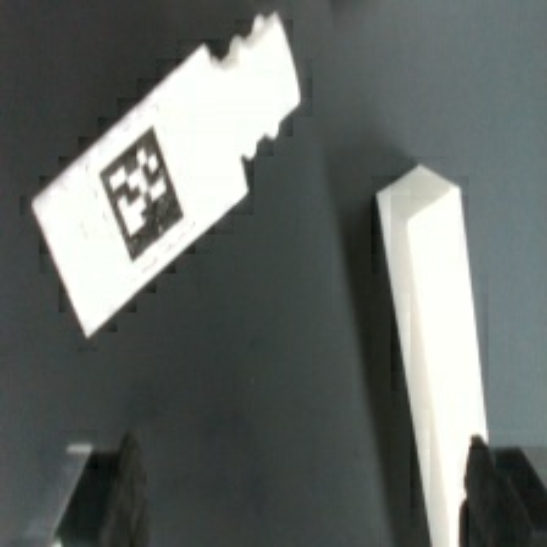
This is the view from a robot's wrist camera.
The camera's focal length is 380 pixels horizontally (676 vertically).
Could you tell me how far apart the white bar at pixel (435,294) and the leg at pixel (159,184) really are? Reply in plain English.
roughly 10.5 cm

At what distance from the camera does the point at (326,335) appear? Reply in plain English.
17.8 cm or so.

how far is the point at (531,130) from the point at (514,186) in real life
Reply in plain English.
It's about 1.6 cm.

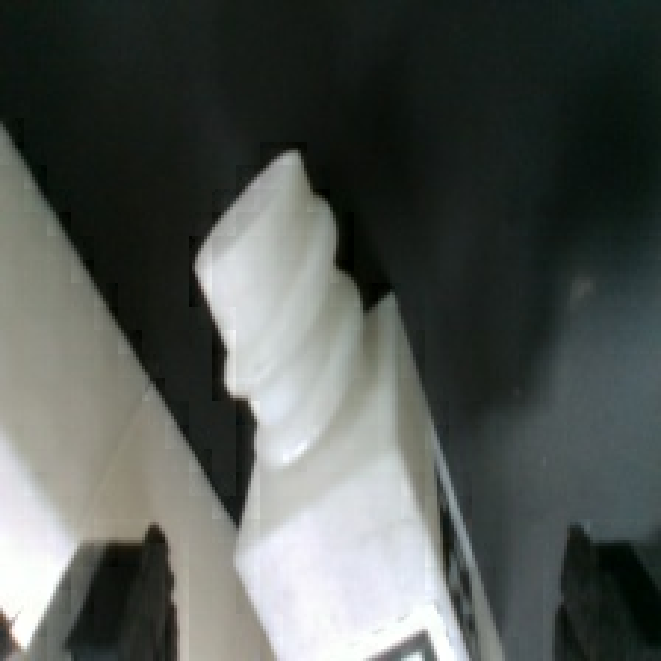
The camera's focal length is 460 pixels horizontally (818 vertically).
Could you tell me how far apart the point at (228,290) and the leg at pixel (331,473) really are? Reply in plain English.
roughly 2.2 cm

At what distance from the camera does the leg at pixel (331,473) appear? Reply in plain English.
7.1 cm or so.

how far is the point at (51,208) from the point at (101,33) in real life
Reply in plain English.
It's about 2.4 cm.

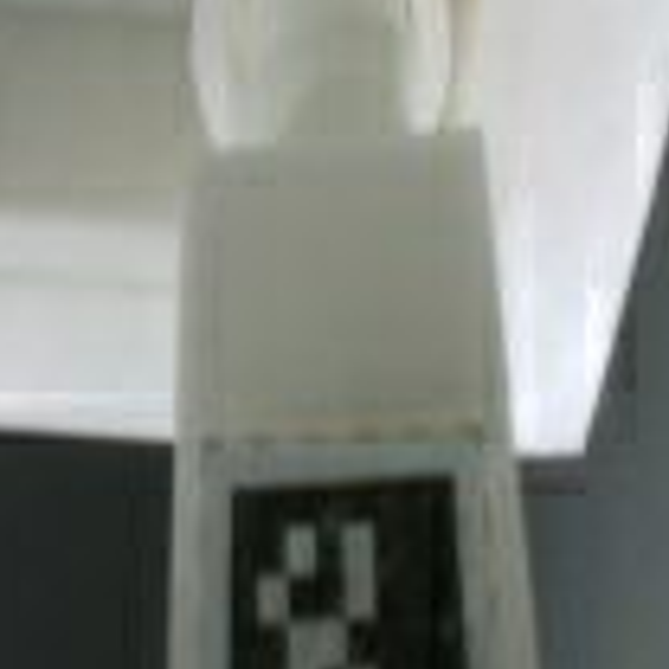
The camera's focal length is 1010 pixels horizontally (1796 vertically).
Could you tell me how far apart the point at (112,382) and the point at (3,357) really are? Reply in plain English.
roughly 1.7 cm

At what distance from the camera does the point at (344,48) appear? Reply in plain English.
9.5 cm or so.

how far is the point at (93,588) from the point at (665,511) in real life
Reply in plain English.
It's about 13.0 cm.

